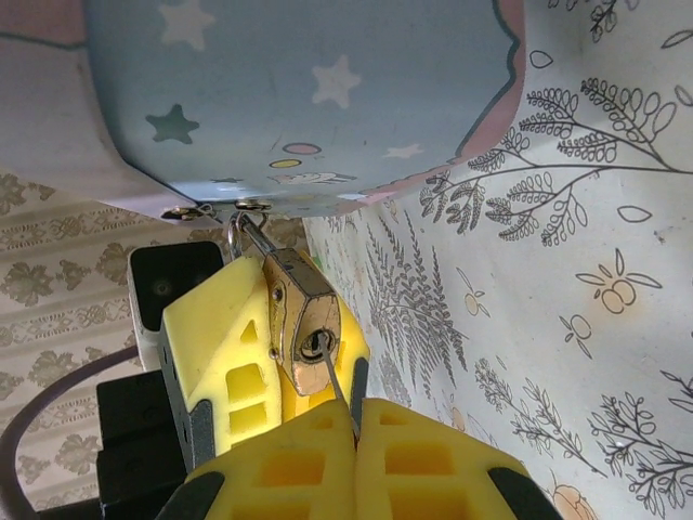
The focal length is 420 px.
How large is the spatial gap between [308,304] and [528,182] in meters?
0.06

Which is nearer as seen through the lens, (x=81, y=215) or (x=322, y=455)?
(x=322, y=455)

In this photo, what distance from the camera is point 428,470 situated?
7.3cm

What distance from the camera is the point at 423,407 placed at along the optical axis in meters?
0.23

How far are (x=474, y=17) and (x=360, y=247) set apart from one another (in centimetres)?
23.3

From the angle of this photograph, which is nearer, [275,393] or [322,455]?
[322,455]

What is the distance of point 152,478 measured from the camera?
0.14 m

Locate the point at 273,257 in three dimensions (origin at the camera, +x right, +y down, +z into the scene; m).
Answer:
(-0.020, -0.001, 0.109)

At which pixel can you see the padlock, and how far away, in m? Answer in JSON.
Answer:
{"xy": [303, 325], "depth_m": 0.098}

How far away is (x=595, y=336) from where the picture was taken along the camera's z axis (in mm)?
90

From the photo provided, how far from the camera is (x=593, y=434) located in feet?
0.32

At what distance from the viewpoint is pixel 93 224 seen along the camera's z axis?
2.148 ft

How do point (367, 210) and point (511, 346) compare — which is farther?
point (367, 210)

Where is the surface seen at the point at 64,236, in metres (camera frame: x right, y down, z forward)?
(-0.442, -0.036, 0.648)

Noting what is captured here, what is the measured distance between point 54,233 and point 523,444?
2.396ft

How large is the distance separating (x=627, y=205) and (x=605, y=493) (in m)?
0.07

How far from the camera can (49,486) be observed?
0.68 metres

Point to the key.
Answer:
(339, 392)

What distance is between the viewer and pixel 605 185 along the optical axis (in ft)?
0.26
